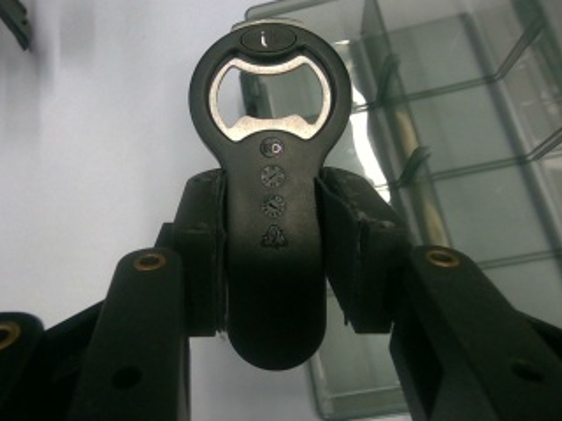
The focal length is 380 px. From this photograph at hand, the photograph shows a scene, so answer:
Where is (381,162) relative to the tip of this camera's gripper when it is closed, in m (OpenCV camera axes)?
(0.056, -0.033, 0.100)

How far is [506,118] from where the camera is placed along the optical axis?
21.3cm

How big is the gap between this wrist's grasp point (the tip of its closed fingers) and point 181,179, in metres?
0.125

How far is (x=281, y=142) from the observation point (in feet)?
0.306

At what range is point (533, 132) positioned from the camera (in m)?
0.210

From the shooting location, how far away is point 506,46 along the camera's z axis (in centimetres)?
22.4

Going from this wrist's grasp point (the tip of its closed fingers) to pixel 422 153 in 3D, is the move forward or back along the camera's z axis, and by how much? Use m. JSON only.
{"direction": "forward", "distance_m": 0.087}

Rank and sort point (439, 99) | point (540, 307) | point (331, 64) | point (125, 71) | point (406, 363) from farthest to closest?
point (125, 71) → point (439, 99) → point (540, 307) → point (331, 64) → point (406, 363)

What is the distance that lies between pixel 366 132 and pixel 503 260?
93 mm

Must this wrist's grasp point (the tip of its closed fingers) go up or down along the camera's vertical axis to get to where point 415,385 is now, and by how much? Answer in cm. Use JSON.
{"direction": "down", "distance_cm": 2.4}

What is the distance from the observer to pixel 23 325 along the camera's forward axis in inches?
2.18

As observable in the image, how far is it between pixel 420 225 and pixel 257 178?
0.134m

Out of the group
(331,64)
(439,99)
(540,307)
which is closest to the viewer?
(331,64)

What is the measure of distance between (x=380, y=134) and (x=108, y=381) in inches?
7.78

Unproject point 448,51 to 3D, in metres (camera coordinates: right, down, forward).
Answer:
(0.096, -0.091, 0.228)

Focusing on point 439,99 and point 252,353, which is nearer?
point 252,353

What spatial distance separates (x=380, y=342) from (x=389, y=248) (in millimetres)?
129

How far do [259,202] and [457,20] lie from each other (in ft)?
0.692

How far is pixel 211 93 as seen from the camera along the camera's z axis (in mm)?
94

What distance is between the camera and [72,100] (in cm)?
24.6

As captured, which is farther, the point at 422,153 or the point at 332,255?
the point at 422,153

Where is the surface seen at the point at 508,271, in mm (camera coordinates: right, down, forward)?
(107, 29, 191)

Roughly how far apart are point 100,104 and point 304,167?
20.4 centimetres

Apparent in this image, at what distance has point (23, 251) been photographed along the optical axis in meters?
0.218

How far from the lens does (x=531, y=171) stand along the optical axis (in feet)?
0.671

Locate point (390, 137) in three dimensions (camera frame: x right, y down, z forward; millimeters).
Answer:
(59, -40, 215)
